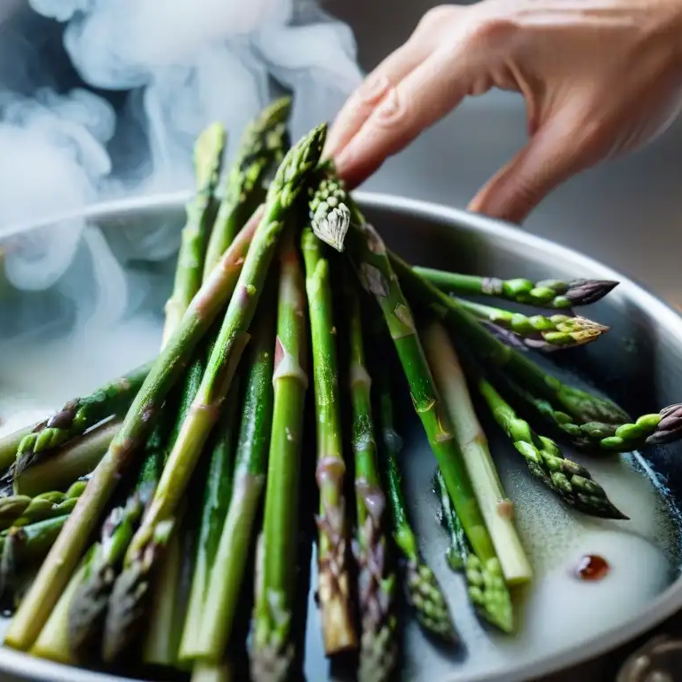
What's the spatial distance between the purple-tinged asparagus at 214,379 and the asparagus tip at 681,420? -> 15.3 cm
